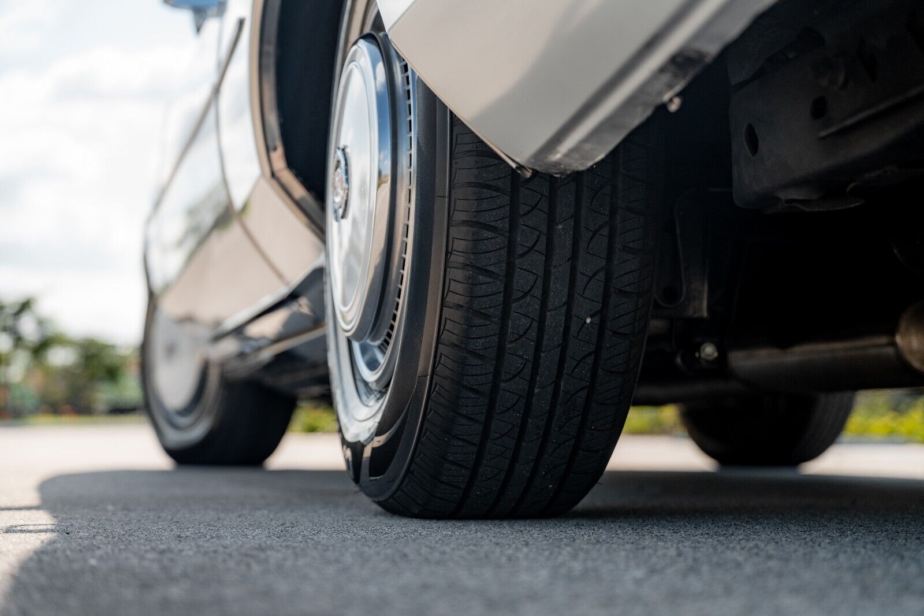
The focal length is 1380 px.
What is the longest measurement of the chrome wheel cover at (x=367, y=229), in m?
0.37
depth from camera for the chrome wheel cover at (x=367, y=229)
Answer in m.
1.26
I'm curious how long the wheel center cap at (x=340, y=183) is. Answer in m.
0.07
Of the wheel center cap at (x=340, y=183) and the rear tire at (x=767, y=427), which sits deeper in the scene?
rear tire
